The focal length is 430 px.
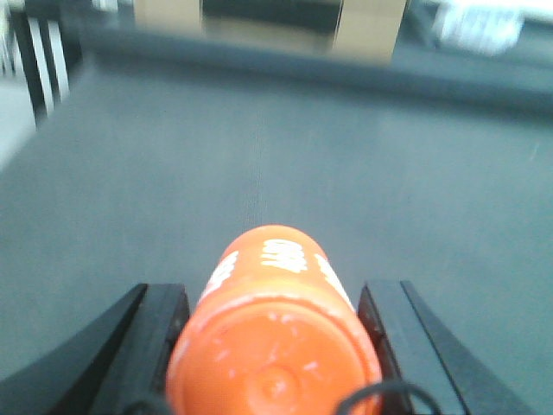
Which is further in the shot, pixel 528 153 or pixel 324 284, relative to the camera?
pixel 528 153

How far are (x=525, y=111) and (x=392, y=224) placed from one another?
468 mm

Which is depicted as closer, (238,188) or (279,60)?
(238,188)

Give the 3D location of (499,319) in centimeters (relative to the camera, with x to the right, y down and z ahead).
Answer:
(23.3, 13.1, 43.0)

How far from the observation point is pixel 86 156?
0.566m

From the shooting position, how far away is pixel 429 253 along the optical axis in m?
0.492

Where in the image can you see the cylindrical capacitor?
(272,346)

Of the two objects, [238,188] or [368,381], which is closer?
[368,381]

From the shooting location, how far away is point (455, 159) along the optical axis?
2.156 feet

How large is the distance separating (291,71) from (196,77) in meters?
0.171

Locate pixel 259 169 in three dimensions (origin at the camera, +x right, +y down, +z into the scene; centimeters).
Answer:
(-0.9, -2.7, 58.3)

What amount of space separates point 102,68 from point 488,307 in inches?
27.05

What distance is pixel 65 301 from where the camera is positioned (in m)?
0.400

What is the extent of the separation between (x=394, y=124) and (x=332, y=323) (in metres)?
0.670

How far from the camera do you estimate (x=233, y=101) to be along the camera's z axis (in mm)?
714

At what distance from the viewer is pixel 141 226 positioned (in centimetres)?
48.0

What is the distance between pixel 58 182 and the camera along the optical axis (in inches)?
20.55

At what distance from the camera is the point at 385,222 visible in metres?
0.525
